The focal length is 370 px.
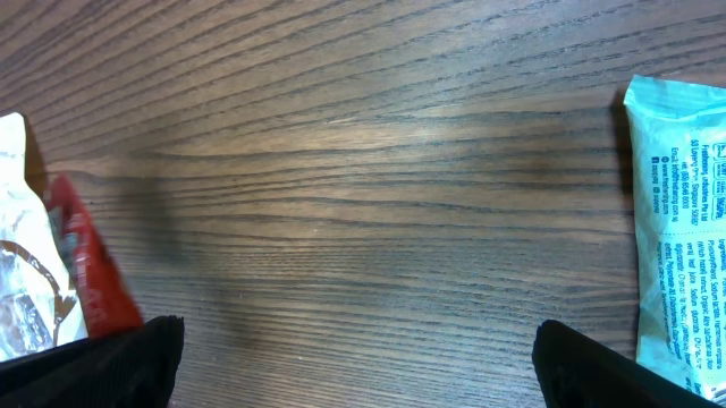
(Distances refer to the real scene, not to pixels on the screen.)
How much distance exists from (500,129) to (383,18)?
0.062 metres

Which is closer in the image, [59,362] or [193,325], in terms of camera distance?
[59,362]

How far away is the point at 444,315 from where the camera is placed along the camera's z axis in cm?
15.9

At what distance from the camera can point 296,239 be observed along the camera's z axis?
6.96 inches

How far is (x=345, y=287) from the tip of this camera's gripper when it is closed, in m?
0.079

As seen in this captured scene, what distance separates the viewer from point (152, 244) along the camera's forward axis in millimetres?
212

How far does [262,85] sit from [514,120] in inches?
4.24

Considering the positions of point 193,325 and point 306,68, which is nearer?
point 306,68

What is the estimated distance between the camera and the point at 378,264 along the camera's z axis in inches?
6.49

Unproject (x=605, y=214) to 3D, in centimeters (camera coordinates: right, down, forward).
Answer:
(8.7, 0.4, 13.0)

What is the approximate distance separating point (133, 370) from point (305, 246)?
10.3 cm

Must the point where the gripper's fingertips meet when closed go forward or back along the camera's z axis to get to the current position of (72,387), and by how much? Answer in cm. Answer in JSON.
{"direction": "back", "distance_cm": 3.4}

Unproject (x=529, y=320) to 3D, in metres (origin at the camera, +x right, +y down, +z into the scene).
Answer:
(0.068, 0.047, 0.147)

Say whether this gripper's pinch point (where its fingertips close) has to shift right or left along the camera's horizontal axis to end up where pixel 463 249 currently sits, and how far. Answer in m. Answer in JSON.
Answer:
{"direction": "right", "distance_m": 0.042}

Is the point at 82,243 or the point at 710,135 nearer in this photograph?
the point at 710,135

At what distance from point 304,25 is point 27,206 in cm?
20.3

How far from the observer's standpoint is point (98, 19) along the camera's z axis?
0.625 feet

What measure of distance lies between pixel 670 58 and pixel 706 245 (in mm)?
59

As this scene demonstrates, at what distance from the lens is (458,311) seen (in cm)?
15.6

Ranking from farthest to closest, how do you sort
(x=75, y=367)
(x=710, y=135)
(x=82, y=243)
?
(x=82, y=243) > (x=710, y=135) > (x=75, y=367)

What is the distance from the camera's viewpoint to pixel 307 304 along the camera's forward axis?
183 mm

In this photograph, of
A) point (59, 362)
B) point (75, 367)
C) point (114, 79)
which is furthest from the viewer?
point (114, 79)

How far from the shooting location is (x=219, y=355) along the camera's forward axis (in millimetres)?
212

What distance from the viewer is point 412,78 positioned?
143 millimetres

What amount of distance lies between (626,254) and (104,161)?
259mm

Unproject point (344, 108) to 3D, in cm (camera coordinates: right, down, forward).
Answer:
(-0.7, -4.0, 15.5)

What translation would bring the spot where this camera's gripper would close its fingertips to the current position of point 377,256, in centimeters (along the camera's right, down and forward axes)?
(0.8, -1.1, 6.9)
